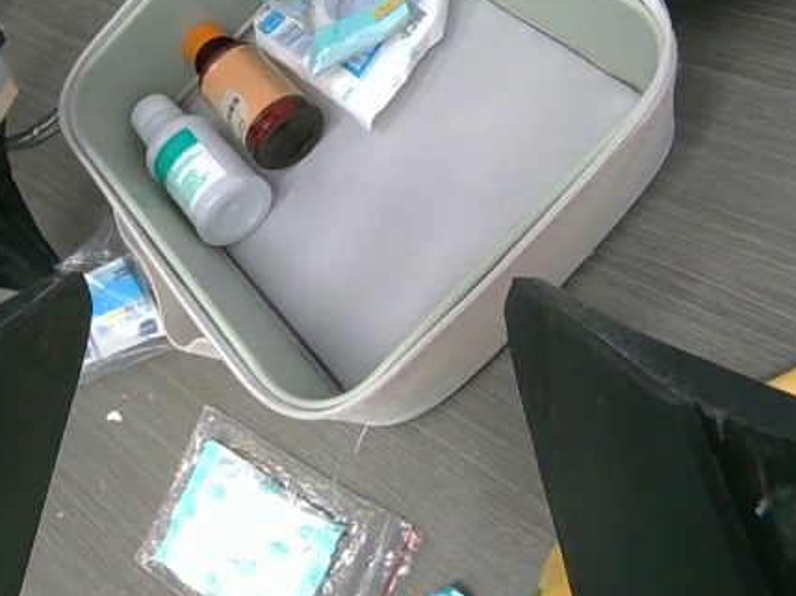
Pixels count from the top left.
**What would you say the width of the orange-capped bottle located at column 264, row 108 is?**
3.9cm

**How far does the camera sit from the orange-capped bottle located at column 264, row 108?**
38.3cm

